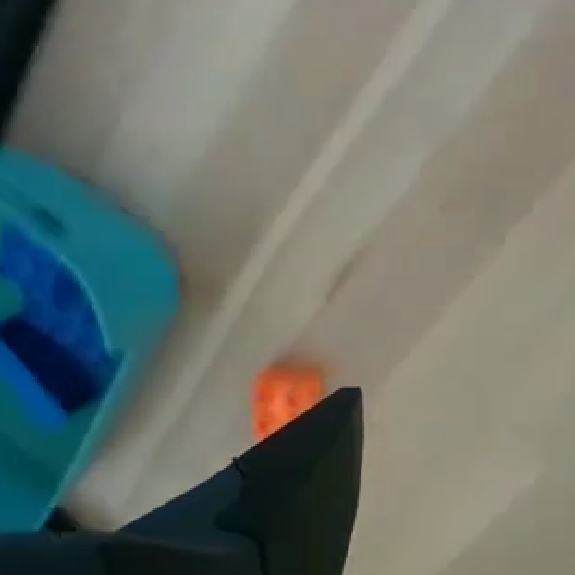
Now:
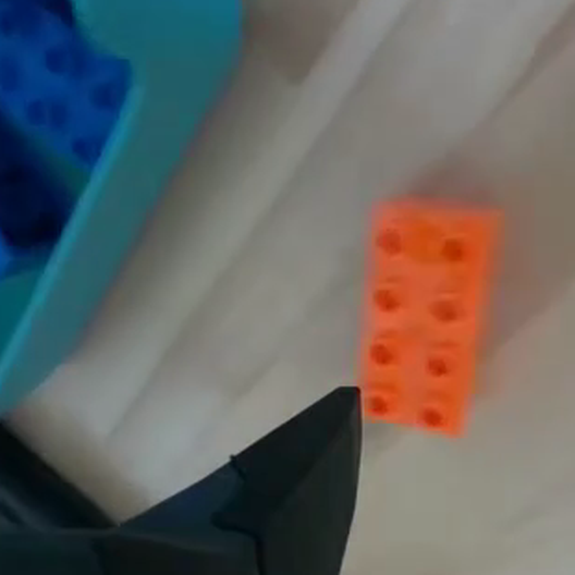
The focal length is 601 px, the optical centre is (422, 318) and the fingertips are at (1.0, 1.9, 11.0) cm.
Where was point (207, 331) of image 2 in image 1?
[176, 444]
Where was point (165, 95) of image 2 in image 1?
[144, 332]
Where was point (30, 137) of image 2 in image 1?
[74, 353]
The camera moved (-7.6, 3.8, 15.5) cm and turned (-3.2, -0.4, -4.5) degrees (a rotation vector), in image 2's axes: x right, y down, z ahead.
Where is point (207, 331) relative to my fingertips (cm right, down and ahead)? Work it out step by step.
In image 1: (176, 444)
Lens distortion: small
With the camera's turn undone = (176, 444) rotated by (3.2, 0.4, 4.5) degrees = (175, 390)
Shift in y = 390 - 331 = 59 px
Pixels from centre = 390 - 318 = 72 px
Depth = (focal length * move down - pixels from centre * move ahead) / shift = (601 * 3.8 - 72 * 15.5) / 59 = (2283.8 - 1116) / 59 = 1167.8 / 59 = 19.8 cm
Right of the camera = (x - centre x) * depth / focal length = (207 - 422) * 19.8 / 601 = -7.1 cm
Down from the camera = (y - centre y) * depth / focal length = (331 - 318) * 19.8 / 601 = 0.4 cm
Offset = (right, down, depth) - fingertips = (-7.1, 0.4, 19.8) - (1.0, 1.9, 11.0) = (-8.1, -1.5, 8.8) cm
Between the fingers? no
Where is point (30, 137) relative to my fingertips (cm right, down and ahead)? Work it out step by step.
In image 1: (74, 353)
Lens distortion: small
With the camera's turn undone = (74, 353) rotated by (3.2, 0.4, 4.5) degrees = (79, 292)
Shift in y = 292 - 137 = 155 px
Pixels from centre = 292 - 318 = -26 px
Depth = (focal length * move down - pixels from centre * move ahead) / shift = (601 * 3.8 - (-26) * 15.5) / 155 = (2283.8 - (-403)) / 155 = 2686.8 / 155 = 17.3 cm
Right of the camera = (x - centre x) * depth / focal length = (30 - 422) * 17.3 / 601 = -11.3 cm
Down from the camera = (y - centre y) * depth / focal length = (137 - 318) * 17.3 / 601 = -5.2 cm
Offset = (right, down, depth) - fingertips = (-11.3, -5.2, 17.3) - (1.0, 1.9, 11.0) = (-12.3, -7.1, 6.3) cm
Between the fingers? no
